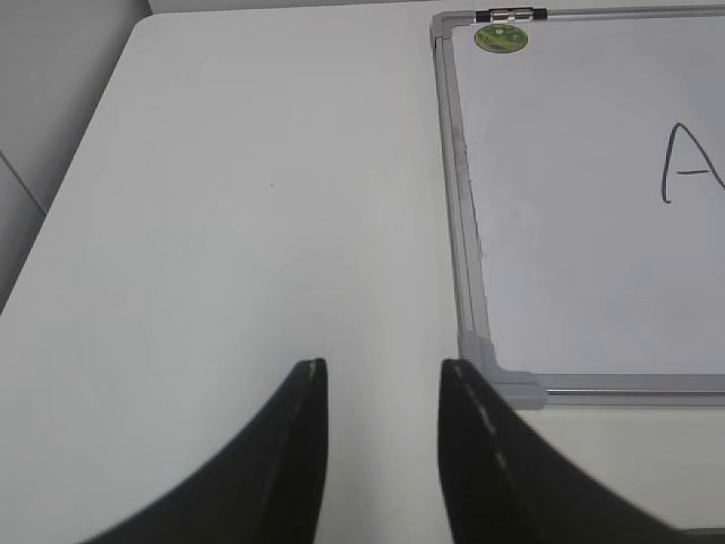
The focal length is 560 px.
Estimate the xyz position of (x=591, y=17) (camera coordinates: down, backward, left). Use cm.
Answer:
(-25.1, -59.8, -24.4)

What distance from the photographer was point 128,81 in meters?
0.583

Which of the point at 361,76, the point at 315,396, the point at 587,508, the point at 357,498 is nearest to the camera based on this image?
the point at 587,508

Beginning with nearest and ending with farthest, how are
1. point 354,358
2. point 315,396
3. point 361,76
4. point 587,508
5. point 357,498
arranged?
point 587,508
point 315,396
point 357,498
point 354,358
point 361,76

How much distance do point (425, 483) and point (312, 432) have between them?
0.247m

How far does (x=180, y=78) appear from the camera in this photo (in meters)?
0.580

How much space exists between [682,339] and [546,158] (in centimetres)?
18.3

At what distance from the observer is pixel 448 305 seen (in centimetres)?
39.2

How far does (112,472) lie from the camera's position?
0.334 m

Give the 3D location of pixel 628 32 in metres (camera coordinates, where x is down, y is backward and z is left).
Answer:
(-0.228, -0.579, -0.273)

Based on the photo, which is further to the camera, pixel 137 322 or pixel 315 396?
pixel 137 322

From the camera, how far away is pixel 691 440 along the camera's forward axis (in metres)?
0.328

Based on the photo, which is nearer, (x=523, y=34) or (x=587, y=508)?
(x=587, y=508)

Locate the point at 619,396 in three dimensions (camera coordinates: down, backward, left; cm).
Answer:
(8.7, -34.4, -15.7)

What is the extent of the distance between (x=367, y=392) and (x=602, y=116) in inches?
13.08

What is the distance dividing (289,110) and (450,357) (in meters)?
0.297

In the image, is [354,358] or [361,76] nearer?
[354,358]

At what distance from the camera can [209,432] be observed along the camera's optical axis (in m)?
0.346

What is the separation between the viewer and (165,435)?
34.6 centimetres

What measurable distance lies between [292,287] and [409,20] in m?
0.369

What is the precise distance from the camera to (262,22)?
640 millimetres

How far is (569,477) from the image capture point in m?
0.076

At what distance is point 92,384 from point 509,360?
273 millimetres
